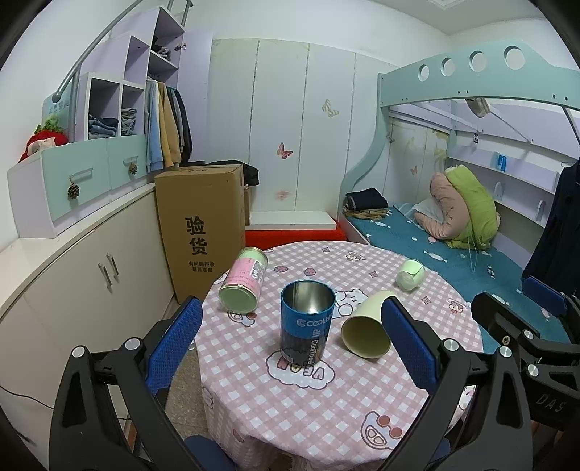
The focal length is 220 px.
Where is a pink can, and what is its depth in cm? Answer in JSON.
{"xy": [245, 286], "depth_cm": 35.1}
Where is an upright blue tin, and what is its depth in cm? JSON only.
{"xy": [306, 322], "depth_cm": 23.8}
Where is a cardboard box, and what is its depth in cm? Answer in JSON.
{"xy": [203, 225], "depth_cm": 110.6}
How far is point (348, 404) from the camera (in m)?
0.221
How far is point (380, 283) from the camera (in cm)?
47.1
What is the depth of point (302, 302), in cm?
27.8
